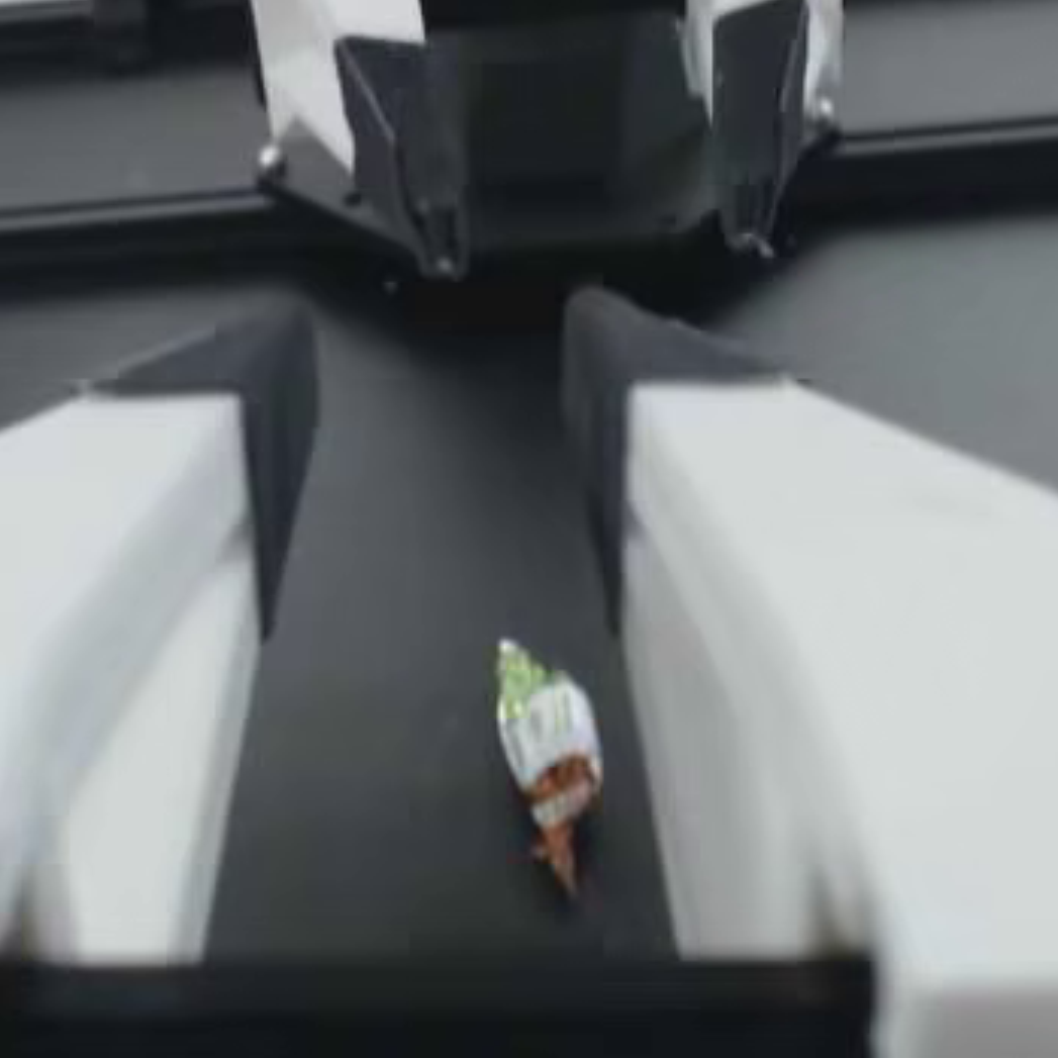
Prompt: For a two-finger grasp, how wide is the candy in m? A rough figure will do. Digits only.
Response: 0.02

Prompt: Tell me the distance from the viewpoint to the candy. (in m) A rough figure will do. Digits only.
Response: 0.45

